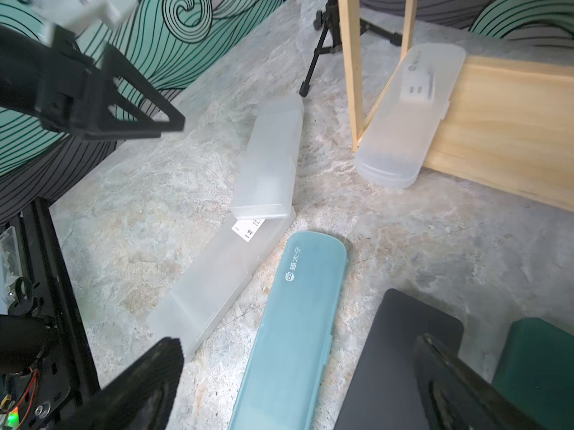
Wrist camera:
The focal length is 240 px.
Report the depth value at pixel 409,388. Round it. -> That's 20 centimetres.
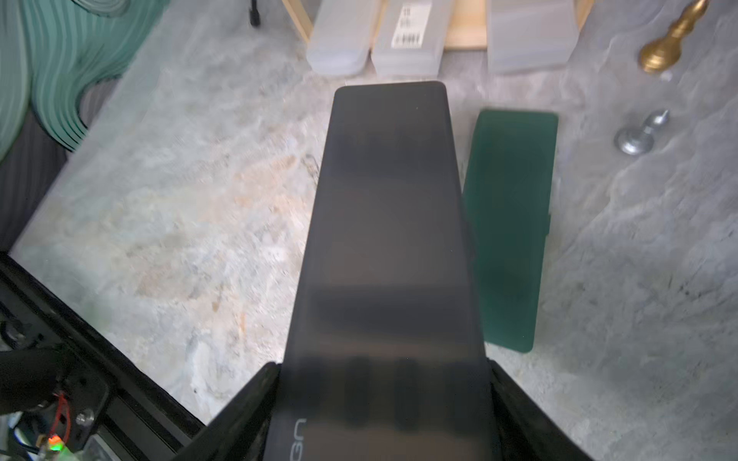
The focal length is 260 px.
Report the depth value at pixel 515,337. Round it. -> That's 20 centimetres.
